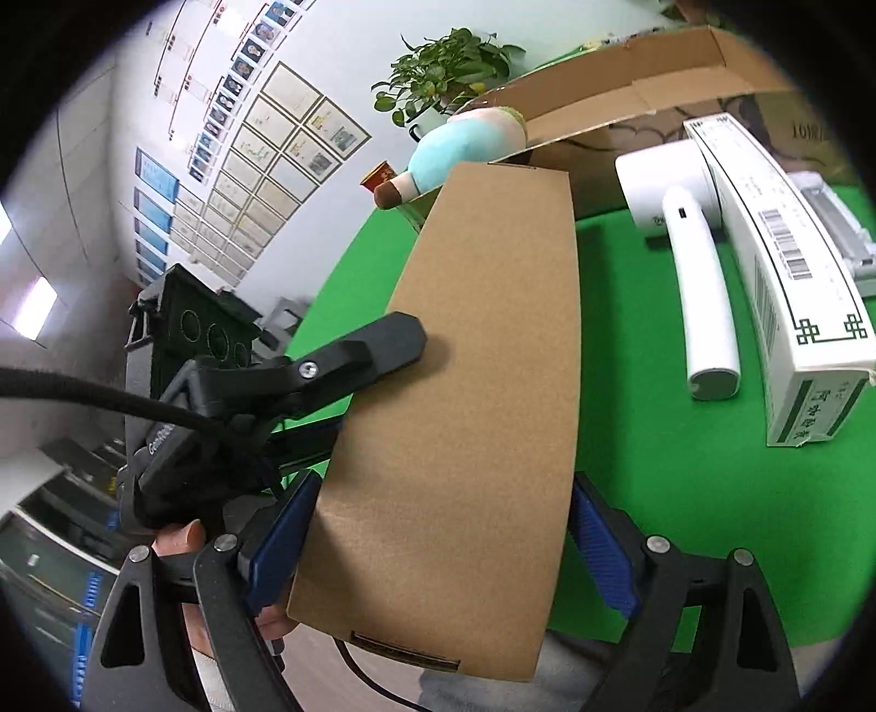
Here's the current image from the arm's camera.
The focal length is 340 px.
need width of the cardboard box at pixel column 430, row 560
In m, please.
Answer:
about 0.072 meters
what is distance of the white hair dryer at pixel column 667, row 184 to the camera
In m, please.
Answer:
about 0.130 meters
